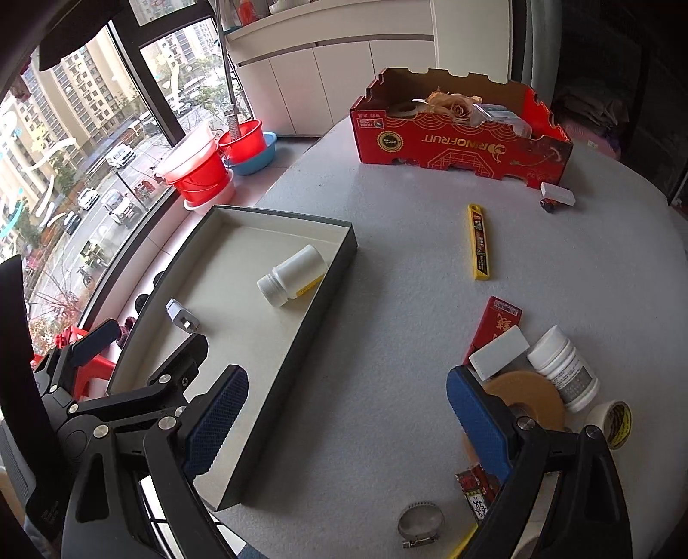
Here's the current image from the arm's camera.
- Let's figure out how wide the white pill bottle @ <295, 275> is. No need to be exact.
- 3cm
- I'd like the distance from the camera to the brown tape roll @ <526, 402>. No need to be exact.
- 15cm
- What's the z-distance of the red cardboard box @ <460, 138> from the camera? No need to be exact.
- 26cm
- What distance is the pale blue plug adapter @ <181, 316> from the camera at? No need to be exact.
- 23cm
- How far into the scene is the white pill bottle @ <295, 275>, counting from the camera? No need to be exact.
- 22cm
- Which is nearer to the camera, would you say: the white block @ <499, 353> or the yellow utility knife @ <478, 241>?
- the white block
